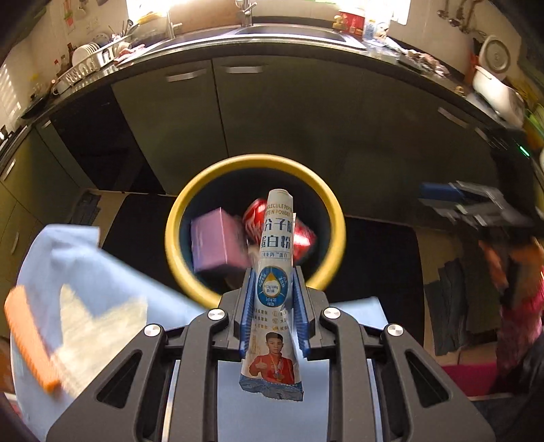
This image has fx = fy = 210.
The spot at (209, 54) has a depth from the camera of 38.1 centimetres.
Comparing the yellow-rimmed dark trash bin at pixel (256, 163) and the white-and-blue printed foil sachet tube at pixel (274, 272), the more distant object is the yellow-rimmed dark trash bin.
Measured from the camera, the blue-clothed bench at pixel (112, 282) is 17.1 centimetres away.
